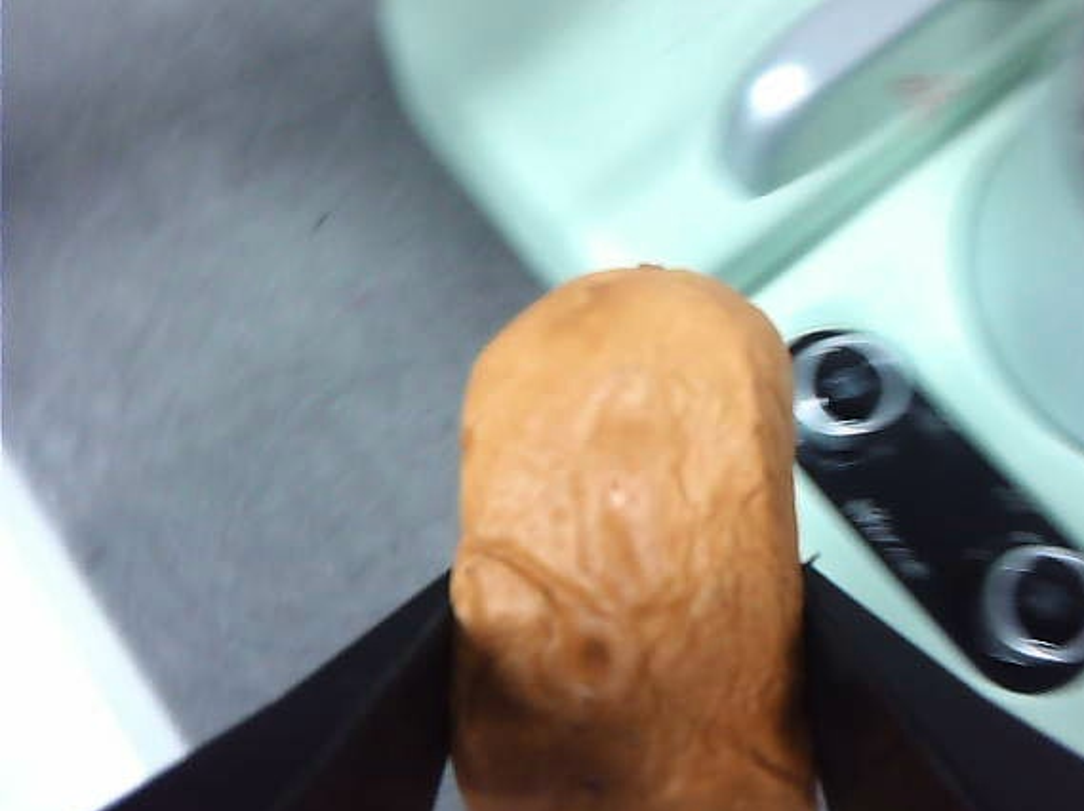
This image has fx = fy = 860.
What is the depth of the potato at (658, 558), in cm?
11.0
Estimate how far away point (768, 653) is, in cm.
10.3
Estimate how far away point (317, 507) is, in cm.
33.9
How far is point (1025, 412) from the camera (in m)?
0.28
